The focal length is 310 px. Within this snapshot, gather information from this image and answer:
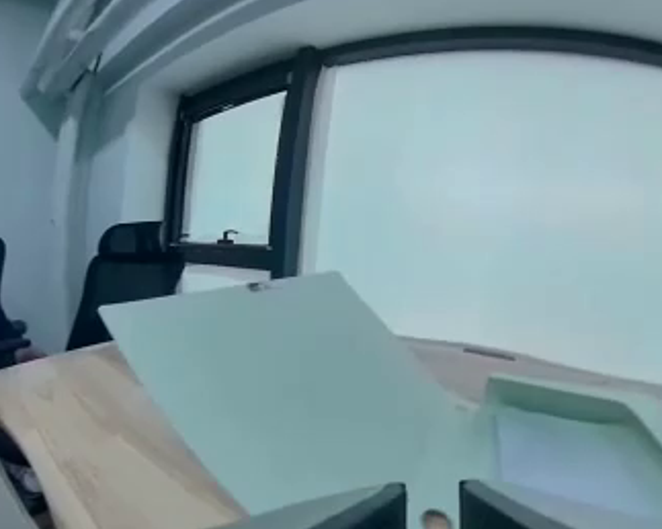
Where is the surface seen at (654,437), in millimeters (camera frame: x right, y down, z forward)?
(304, 160, 158)

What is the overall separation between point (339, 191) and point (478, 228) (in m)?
0.57

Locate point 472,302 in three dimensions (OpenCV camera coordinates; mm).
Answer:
(471, 120, 955)

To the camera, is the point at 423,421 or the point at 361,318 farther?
the point at 361,318

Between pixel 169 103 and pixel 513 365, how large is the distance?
2128 millimetres

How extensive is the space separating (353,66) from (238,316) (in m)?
1.31

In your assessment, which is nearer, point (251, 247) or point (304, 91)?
point (304, 91)

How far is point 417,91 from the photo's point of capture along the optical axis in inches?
42.37

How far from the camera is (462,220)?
3.209ft

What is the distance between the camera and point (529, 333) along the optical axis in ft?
2.75

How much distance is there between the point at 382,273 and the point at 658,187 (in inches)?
39.24

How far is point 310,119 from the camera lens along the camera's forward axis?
1.32 meters

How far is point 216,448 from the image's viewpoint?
163mm

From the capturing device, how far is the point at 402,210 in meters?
1.11

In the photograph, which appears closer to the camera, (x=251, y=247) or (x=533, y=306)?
(x=533, y=306)

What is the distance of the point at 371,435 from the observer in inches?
9.42

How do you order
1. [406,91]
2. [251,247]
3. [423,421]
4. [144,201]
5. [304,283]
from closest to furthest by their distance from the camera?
[423,421] → [304,283] → [406,91] → [251,247] → [144,201]

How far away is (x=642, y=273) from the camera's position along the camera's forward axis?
2.075 feet

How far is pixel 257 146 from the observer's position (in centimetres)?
150.6

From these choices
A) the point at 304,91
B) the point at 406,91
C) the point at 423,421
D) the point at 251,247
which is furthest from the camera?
the point at 251,247

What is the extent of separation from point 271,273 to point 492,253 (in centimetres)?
88.9

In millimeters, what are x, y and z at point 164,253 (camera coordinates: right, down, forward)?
(-690, -61, 1298)

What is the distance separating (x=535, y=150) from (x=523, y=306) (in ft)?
1.70
